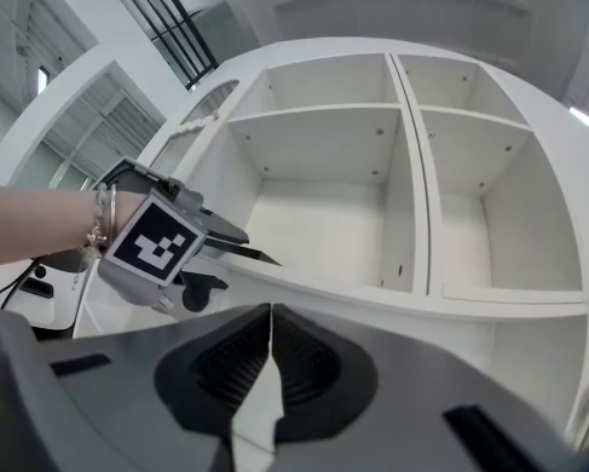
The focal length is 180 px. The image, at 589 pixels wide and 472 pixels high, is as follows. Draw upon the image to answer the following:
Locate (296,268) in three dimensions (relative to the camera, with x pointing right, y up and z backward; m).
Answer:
(0.007, -0.081, -0.463)

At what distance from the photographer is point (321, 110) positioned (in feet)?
1.008

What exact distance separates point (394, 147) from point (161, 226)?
41.8 cm

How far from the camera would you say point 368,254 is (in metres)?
0.430

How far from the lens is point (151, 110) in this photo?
1.299 m

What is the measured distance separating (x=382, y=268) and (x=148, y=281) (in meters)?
0.403

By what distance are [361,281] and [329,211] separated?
198mm

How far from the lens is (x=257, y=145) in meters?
0.442

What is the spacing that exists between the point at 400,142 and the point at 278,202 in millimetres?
366

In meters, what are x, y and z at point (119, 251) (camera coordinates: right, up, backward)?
(-0.107, -0.013, -0.084)

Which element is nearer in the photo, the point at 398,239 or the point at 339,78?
the point at 398,239

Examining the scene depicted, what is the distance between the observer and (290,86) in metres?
0.522

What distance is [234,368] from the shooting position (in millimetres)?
78

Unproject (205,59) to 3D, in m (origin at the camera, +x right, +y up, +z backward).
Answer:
(-1.252, 2.546, -1.730)

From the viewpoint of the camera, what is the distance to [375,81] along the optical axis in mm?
442

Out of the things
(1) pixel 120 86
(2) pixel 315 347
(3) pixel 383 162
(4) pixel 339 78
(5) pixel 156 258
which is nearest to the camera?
(2) pixel 315 347

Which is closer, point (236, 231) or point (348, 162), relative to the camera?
point (236, 231)

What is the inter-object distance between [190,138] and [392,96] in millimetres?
526

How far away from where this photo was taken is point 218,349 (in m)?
0.066

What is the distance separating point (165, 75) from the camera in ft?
3.990

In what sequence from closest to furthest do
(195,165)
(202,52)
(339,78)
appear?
(195,165)
(339,78)
(202,52)

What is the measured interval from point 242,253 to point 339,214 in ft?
1.025

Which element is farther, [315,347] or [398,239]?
[398,239]
